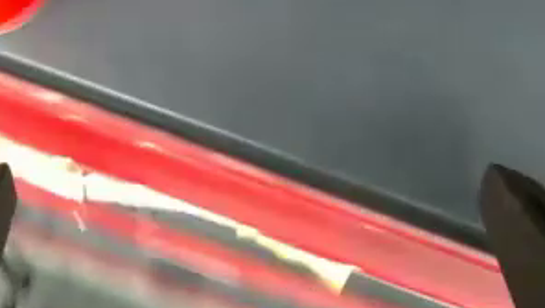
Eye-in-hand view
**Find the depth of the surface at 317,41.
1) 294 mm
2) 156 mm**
1

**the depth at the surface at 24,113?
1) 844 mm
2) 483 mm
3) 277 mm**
3

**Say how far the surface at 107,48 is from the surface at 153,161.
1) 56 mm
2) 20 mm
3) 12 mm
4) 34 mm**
1

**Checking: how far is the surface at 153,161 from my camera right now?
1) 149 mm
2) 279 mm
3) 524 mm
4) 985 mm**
2

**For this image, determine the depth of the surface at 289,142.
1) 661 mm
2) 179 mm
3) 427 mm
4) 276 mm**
4

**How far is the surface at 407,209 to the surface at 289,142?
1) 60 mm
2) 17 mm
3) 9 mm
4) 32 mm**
1

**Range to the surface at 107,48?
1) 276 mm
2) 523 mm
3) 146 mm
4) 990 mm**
1

